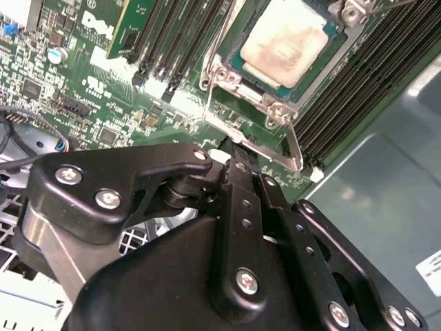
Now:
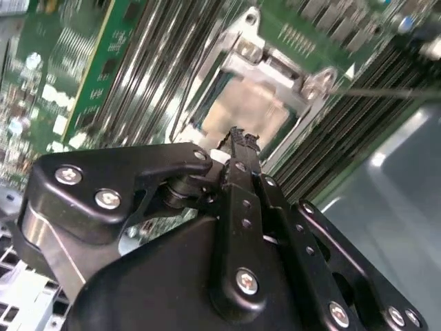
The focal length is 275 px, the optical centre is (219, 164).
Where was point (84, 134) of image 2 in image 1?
[124, 59]
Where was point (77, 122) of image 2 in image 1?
[121, 39]
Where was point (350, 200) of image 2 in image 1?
[385, 133]
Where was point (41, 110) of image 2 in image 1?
[79, 40]
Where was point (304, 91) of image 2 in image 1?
[344, 13]
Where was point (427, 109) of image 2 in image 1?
out of view
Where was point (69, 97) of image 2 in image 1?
[108, 25]
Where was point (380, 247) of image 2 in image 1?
[423, 166]
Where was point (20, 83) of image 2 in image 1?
[60, 9]
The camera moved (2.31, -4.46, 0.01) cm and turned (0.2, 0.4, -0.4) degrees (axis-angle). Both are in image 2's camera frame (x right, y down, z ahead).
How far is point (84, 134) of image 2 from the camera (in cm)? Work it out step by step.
Match in image 1: (124, 59)
Lens distortion: small
With the camera's turn undone = (124, 59) rotated by (-0.2, -0.4, 0.4) degrees = (123, 59)
Shift in y = 59 - 134 = -75 px
Pixels from centre = 59 - 164 = -105 px
Depth = (focal length · move down - pixels from centre · move ahead) / shift = (275 · (-4.46) - (-105) · 0.01) / (-75) = (-1226.5 - (-1.05)) / (-75) = -1225.45 / (-75) = 16.3 cm
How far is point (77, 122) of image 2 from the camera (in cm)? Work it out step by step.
Match in image 1: (121, 39)
Lens distortion: small
With the camera's turn undone = (121, 39) rotated by (-0.2, -0.4, 0.4) degrees = (120, 39)
Shift in y = 39 - 122 = -83 px
Pixels from centre = 39 - 164 = -125 px
Depth = (focal length · move down - pixels from centre · move ahead) / shift = (275 · (-4.46) - (-125) · 0.01) / (-83) = (-1226.5 - (-1.25)) / (-83) = -1225.25 / (-83) = 14.8 cm
